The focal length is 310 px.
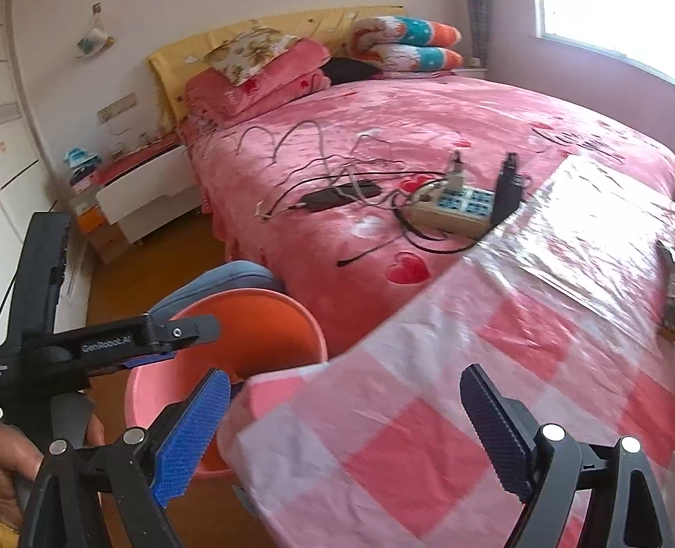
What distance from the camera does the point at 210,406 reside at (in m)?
0.094

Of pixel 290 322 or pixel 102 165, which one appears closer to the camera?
pixel 290 322

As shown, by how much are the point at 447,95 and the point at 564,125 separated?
51.6 centimetres

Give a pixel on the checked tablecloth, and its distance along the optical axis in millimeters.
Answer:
(396,431), 140 millimeters

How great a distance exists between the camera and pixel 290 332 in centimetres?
33.5

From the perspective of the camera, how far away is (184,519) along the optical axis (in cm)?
53.6

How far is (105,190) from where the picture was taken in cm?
110.3

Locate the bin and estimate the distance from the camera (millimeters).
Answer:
(255, 326), 357 millimeters

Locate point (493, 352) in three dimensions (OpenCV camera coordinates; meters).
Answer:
(0.092, 0.046, 0.162)

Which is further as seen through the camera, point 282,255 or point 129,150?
point 129,150

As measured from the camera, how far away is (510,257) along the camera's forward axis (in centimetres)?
21.7

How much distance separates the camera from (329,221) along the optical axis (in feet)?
1.529

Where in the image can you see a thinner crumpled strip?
[672,281]

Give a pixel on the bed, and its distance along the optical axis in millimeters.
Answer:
[396, 120], 870 millimeters

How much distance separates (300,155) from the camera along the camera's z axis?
72.4 cm

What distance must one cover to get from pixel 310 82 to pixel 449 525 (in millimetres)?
1696

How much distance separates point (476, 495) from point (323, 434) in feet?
0.274

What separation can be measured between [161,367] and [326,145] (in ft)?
2.195

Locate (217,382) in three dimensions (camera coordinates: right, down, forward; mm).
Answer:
(-44, 39, 102)

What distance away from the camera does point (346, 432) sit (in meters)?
0.144

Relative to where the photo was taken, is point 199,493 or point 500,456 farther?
point 199,493
